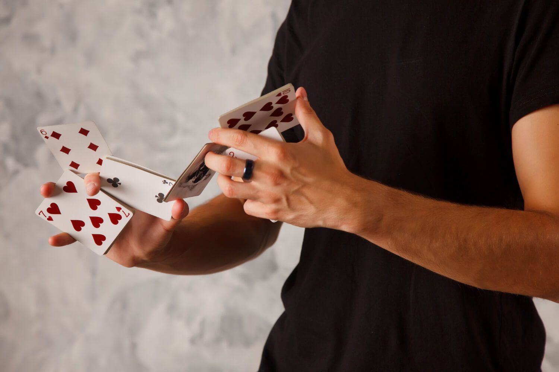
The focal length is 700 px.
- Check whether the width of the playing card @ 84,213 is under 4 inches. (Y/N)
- Y
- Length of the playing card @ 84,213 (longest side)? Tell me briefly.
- The estimated length of the playing card @ 84,213 is 4 inches.
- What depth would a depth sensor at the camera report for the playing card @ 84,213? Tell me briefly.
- Measured from the camera, the playing card @ 84,213 is 32 inches away.
